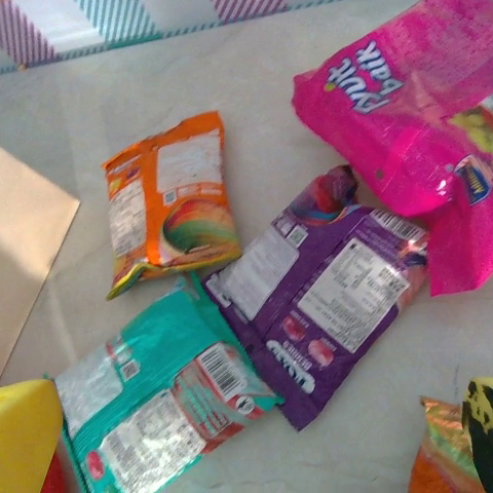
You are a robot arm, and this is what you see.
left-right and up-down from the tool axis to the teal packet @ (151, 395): Left by 0.072 m, down by 0.139 m.
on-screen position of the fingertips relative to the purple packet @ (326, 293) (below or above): Below.
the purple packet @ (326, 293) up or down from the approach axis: Down.
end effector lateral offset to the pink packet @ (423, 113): Right by 0.106 m.
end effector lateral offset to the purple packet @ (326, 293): Right by 0.045 m.
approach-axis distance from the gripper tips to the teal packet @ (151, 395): 0.133 m.
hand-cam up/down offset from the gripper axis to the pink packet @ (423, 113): Up by 0.036 m.
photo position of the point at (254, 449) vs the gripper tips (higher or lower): Lower.
